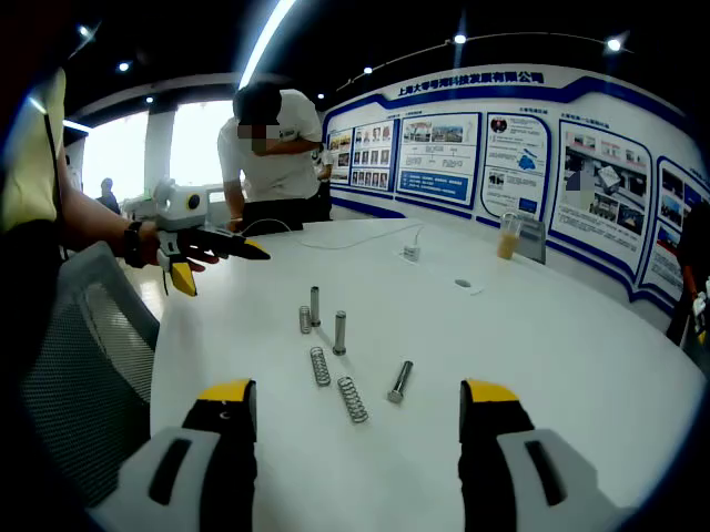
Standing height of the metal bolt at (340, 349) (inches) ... 2.2
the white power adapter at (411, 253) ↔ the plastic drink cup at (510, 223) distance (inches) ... 17.5
